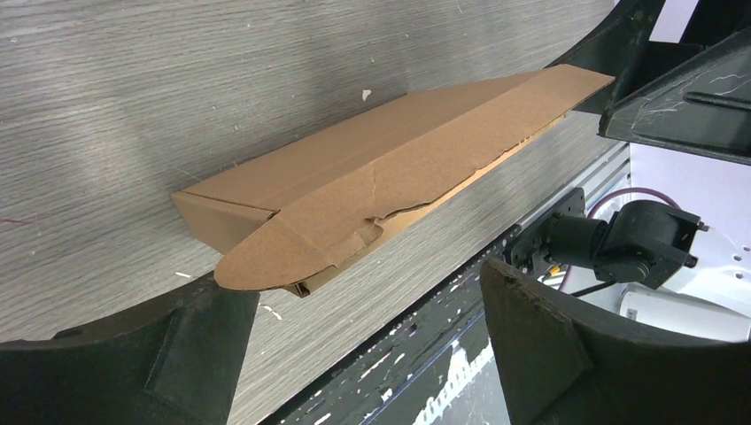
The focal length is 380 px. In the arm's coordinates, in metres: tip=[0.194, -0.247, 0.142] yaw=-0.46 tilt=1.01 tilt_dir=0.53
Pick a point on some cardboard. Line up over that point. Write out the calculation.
Cardboard: at (298, 212)
Where the gripper would land: (241, 230)
Gap right in the picture ≈ -0.032 m, ignoring height (the point only appears right of the landing spot because of the viewpoint)
Gap up in the picture ≈ 0.021 m
Picture right, in the arm's axes = (cos(yaw), sin(yaw)) = (cos(-0.46), sin(-0.46)) = (0.896, -0.444)
Picture up, in the arm's axes = (-sin(yaw), cos(yaw)) = (0.444, 0.896)
Move = gap right · picture right + gap up · picture up = -0.032 · (0.896, -0.444) + 0.021 · (0.444, 0.896) = (-0.019, 0.033) m
Target = tip + move = (0.194, -0.247) + (-0.019, 0.033) = (0.175, -0.214) m
Length of the move = √((-0.019)² + 0.033²) = 0.038 m
Lined up before the move (within 0.02 m)? 0.038 ≥ 0.02, so no
